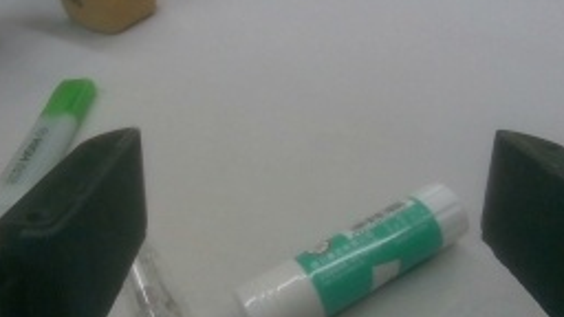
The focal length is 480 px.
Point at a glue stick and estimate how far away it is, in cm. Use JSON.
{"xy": [305, 291], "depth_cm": 17.0}
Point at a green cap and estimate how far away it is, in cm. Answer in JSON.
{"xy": [73, 93], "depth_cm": 30.8}
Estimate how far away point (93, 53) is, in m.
0.37
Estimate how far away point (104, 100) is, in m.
0.32
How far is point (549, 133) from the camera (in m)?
0.25
